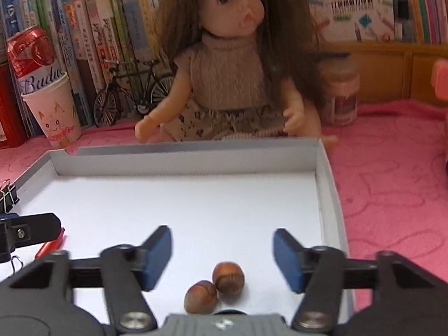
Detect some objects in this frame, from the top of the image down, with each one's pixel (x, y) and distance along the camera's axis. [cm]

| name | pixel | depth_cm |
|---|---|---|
| red soda can | [31, 55] | 33.3 |
| miniature black bicycle | [134, 86] | 43.3 |
| paper cup | [52, 106] | 37.7 |
| brown round nut | [228, 277] | 16.9 |
| brown round nut | [202, 298] | 16.0 |

